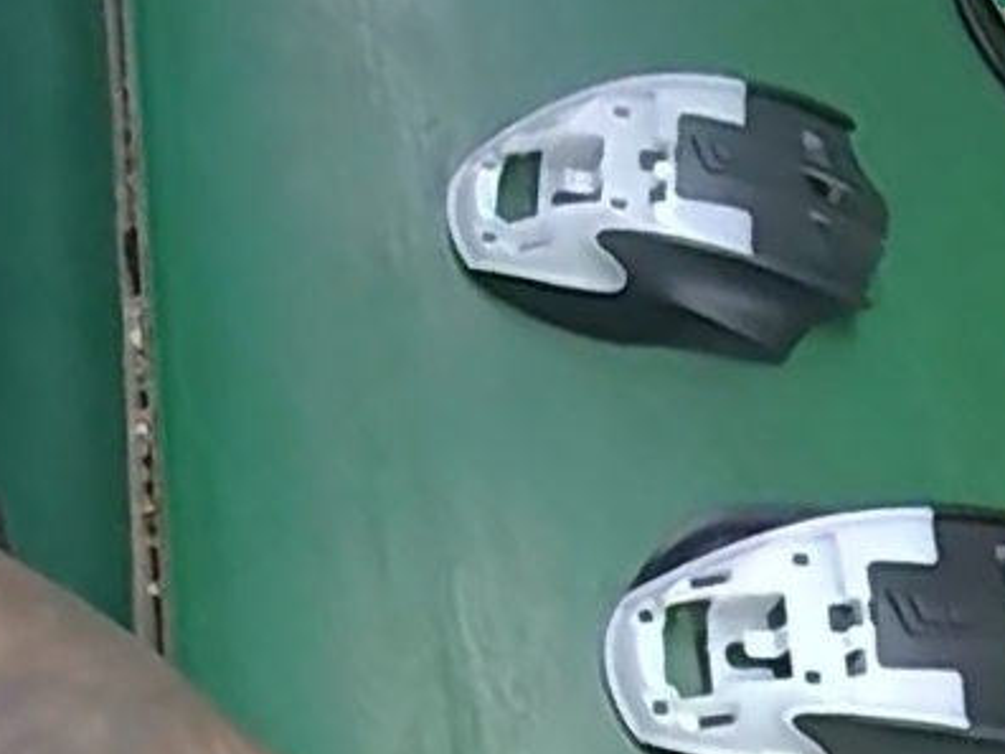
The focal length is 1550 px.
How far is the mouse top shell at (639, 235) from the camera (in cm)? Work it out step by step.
Opposite edges: (448, 179), (885, 246)
True size: about 12.0 cm
Size in the image = sqrt((885 - 448)^2 + (246 - 179)^2) = 442 px
Depth = focal length * true size / size in the image = 1550 * 12.0 / 442 = 42.1 cm
